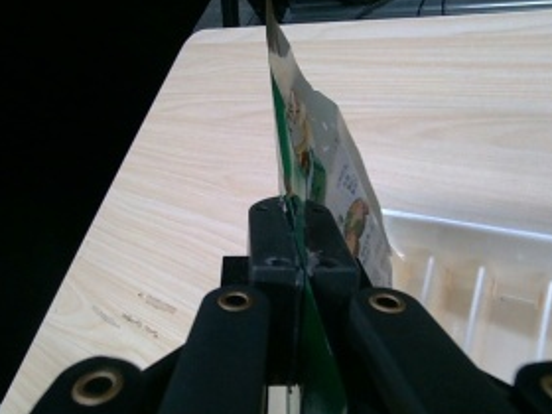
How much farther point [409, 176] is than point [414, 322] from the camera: 0.252 m.
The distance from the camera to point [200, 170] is 0.416 m.
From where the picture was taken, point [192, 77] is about 0.477 m away.
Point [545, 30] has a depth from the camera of 0.312 m.
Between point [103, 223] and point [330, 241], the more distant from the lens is point [103, 223].
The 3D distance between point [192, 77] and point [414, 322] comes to 0.457 m.
